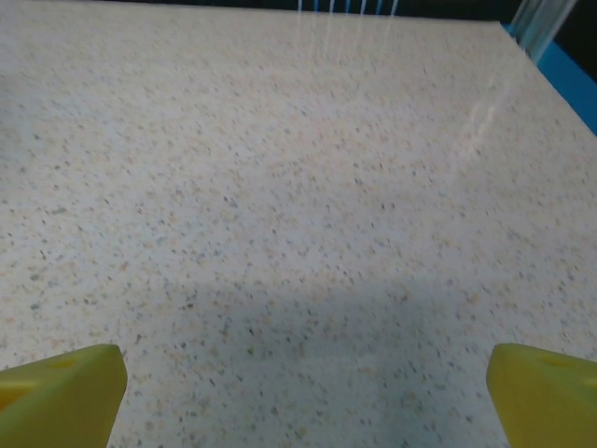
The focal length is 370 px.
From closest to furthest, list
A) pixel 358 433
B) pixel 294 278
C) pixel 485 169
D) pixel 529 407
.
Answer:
pixel 529 407
pixel 358 433
pixel 294 278
pixel 485 169

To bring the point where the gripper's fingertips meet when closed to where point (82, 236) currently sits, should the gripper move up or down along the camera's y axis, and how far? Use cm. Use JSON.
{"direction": "up", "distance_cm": 3.0}

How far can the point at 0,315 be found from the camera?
0.568 ft

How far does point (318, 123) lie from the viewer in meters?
0.28

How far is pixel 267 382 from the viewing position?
0.16m

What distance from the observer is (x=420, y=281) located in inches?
7.98

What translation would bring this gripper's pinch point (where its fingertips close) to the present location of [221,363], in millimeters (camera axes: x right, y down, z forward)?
(-38, 28, 75)

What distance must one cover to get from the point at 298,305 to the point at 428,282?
2.92 inches

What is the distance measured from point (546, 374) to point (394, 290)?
125 mm

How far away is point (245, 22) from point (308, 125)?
0.18 m

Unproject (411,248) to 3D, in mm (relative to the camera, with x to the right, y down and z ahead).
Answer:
(66, 12, 216)

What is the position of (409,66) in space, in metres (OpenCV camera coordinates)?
(0.105, -0.153, 0.346)

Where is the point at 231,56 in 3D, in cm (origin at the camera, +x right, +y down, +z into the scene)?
(-6.2, -15.7, 33.3)

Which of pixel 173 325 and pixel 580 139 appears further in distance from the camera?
pixel 580 139

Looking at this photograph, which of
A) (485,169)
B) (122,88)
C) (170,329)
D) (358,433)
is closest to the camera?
(358,433)

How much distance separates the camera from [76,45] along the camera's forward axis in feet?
1.06

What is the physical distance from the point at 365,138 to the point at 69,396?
245 millimetres

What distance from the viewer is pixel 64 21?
0.35m

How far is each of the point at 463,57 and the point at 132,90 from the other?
314mm

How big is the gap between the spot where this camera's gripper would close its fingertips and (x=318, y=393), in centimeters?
8.1

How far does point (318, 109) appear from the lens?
293 mm

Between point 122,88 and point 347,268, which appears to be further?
point 122,88

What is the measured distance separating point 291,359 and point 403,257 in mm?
88

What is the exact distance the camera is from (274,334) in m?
0.18

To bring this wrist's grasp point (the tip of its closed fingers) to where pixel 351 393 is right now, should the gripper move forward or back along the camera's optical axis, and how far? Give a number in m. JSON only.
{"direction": "forward", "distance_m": 0.071}

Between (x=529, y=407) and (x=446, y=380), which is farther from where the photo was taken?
(x=446, y=380)

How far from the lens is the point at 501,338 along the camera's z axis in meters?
0.18
